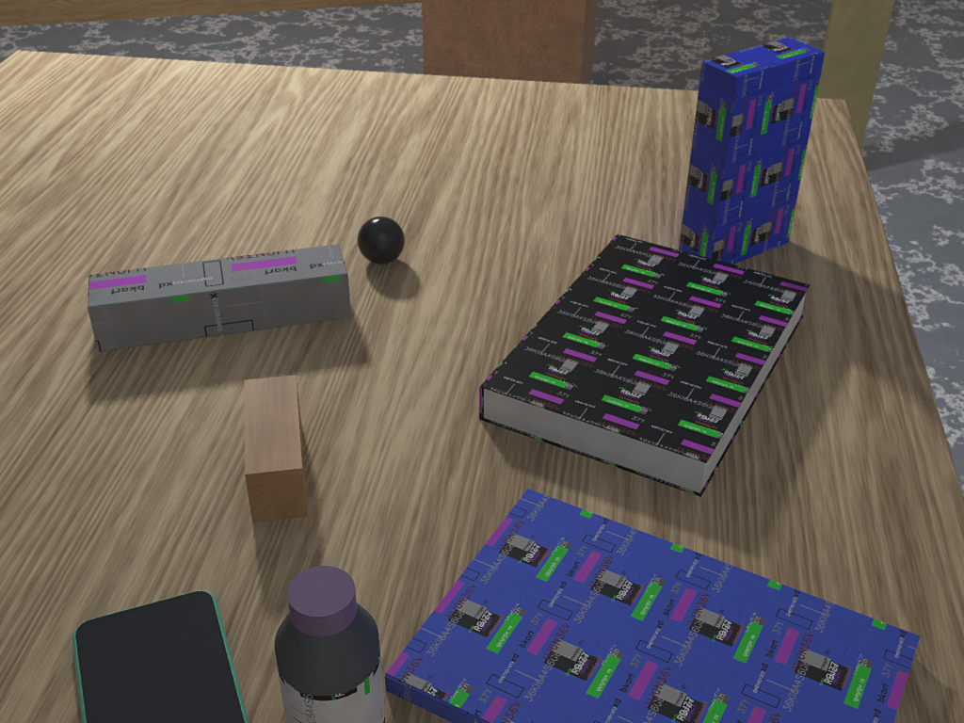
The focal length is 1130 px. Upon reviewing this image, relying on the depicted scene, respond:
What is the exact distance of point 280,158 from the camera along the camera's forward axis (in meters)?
1.082

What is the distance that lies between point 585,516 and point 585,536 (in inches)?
0.65

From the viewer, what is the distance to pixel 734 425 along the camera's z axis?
0.746m

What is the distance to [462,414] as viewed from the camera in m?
0.769

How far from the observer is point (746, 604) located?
0.616 metres

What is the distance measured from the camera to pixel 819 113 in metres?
1.173

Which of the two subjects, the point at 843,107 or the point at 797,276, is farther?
the point at 843,107

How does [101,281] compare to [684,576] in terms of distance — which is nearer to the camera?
[684,576]

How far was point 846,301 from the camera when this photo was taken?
2.904ft

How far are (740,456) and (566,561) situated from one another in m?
0.161

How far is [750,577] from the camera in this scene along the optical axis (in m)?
0.633

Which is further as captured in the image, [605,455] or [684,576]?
[605,455]

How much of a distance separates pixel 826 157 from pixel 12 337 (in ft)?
2.448

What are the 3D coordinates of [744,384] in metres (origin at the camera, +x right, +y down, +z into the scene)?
(0.174, 0.015, 0.751)

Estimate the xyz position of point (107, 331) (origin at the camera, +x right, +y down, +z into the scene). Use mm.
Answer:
(-270, -21, 817)

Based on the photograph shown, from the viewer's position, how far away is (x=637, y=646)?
1.946 feet

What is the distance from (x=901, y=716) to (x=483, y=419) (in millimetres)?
317
